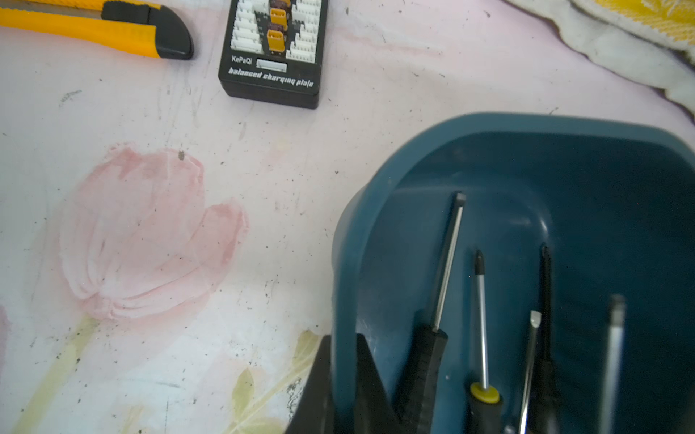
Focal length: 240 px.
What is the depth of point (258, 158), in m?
0.17
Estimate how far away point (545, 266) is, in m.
0.16
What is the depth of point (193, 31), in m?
0.18
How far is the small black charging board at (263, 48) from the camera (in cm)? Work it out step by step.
True size ~ 6.6 cm
Edges: (224, 44), (322, 54)
Apparent size = sqrt((322 - 224)**2 + (54 - 44)**2) = 99 px
Distance = focal length * true size / apparent size = 240 * 6.6 / 99 = 16.0 cm
